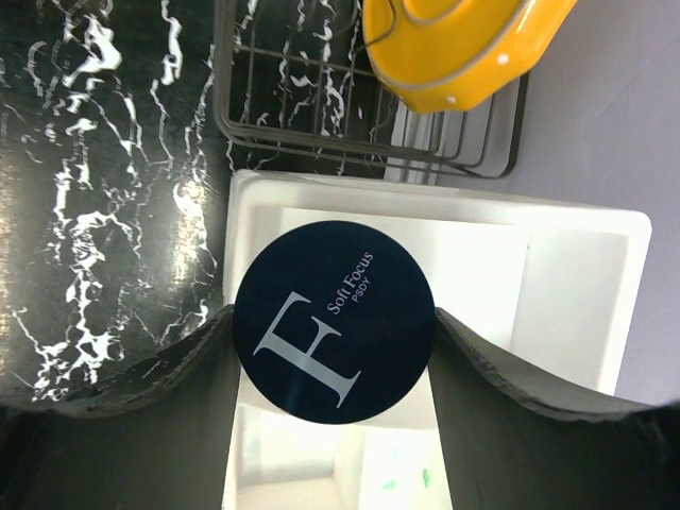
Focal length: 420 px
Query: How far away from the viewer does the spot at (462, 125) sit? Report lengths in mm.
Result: 395mm.
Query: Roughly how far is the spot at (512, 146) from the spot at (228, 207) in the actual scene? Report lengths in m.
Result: 0.254m.
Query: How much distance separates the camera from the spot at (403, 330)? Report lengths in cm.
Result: 12.8cm.
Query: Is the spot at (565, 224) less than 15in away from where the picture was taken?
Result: Yes.
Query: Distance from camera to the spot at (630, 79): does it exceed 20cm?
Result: Yes.
